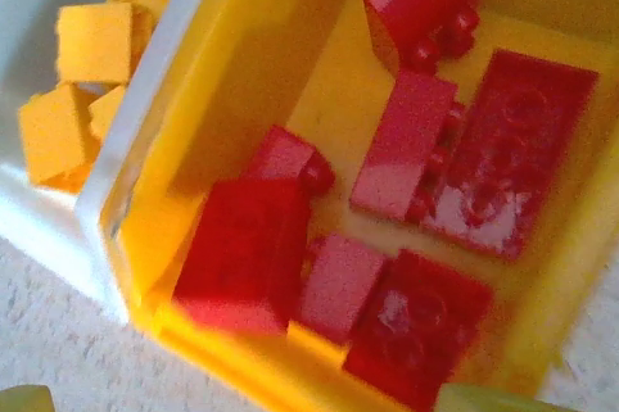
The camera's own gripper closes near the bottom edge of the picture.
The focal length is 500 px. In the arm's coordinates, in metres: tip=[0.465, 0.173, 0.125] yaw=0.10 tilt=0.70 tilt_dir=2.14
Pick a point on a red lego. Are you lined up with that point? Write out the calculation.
Red lego: pixel (415, 334)
Going straight down, the gripper lands at: (331, 359)
Error right in the image: about 0.027 m
Error up in the image: about 0.008 m
Image right, in the arm's axes = (cos(yaw), sin(yaw)) = (cos(0.10), sin(0.10)) = (0.995, 0.100)
Image up, in the arm's axes = (-sin(yaw), cos(yaw)) = (-0.100, 0.995)
Move = error right * image right + error up * image up = 0.027 * (0.995, 0.100) + 0.008 * (-0.100, 0.995) = (0.026, 0.011) m
Target = tip + move = (0.465, 0.173) + (0.026, 0.011) = (0.491, 0.184) m
Length of the move = sqrt(0.026^2 + 0.011^2) = 0.028 m
Lined up (within 0.02 m)? 0.028 >= 0.02, so no
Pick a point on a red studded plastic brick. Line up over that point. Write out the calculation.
Red studded plastic brick: pixel (238, 285)
Going straight down, the gripper lands at: (331, 359)
Error right in the image: about -0.022 m
Error up in the image: about 0.025 m
Image right, in the arm's axes = (cos(yaw), sin(yaw)) = (cos(0.10), sin(0.10)) = (0.995, 0.100)
Image up, in the arm's axes = (-sin(yaw), cos(yaw)) = (-0.100, 0.995)
Move = error right * image right + error up * image up = -0.022 * (0.995, 0.100) + 0.025 * (-0.100, 0.995) = (-0.024, 0.023) m
Target = tip + move = (0.465, 0.173) + (-0.024, 0.023) = (0.441, 0.196) m
Length of the move = sqrt((-0.024)^2 + 0.023^2) = 0.033 m
Lined up already (within 0.02 m)? 0.033 >= 0.02, so no
